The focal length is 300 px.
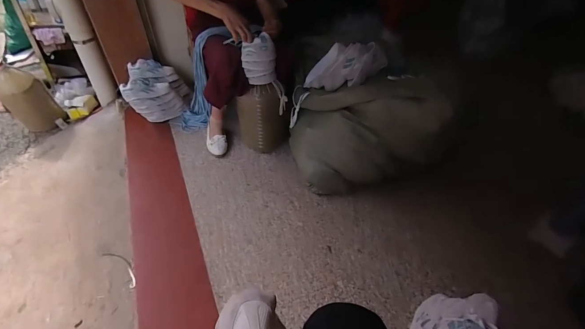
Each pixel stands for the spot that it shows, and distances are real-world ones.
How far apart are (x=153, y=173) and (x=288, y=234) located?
2.050 ft

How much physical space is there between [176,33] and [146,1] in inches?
7.09

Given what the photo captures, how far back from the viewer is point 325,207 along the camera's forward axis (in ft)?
3.81

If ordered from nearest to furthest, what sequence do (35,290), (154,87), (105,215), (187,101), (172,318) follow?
(172,318) < (35,290) < (105,215) < (154,87) < (187,101)

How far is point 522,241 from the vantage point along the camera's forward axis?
1.14 meters

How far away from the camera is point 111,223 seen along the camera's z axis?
111.3 cm

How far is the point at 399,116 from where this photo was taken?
0.92 meters

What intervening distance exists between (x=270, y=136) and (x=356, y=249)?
1.973 ft

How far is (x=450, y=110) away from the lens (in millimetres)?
804

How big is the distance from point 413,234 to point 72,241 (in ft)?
4.10

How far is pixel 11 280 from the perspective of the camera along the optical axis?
1003mm

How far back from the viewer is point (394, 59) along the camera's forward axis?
1.26 meters

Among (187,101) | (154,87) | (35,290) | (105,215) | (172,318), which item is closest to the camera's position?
(172,318)

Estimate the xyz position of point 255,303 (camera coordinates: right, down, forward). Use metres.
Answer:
(-0.053, 0.202, 0.437)

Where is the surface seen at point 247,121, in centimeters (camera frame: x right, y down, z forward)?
(-19.5, -18.8, 131.1)

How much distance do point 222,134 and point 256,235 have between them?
0.54 m

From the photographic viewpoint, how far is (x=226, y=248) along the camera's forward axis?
40.44 inches

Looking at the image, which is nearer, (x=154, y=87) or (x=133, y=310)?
(x=133, y=310)

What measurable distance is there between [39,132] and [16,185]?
39.5cm

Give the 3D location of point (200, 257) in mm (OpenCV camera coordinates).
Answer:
(-303, 308, 998)

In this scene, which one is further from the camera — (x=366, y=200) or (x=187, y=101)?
(x=187, y=101)

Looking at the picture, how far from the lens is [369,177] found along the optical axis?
3.690 feet

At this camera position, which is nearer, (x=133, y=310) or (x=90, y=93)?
(x=133, y=310)
